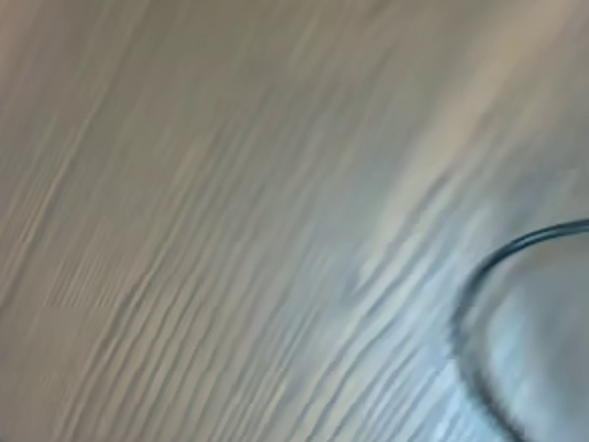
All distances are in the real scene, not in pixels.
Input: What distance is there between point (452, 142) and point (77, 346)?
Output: 25.9 cm.
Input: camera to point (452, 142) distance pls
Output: 32.6 cm.
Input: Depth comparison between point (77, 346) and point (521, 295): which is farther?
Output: Point (77, 346).
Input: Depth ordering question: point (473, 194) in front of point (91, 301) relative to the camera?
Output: Yes.
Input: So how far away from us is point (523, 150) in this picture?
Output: 31.1 cm.
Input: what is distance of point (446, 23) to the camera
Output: 33.3 cm.
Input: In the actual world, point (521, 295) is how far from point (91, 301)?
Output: 25.6 cm.
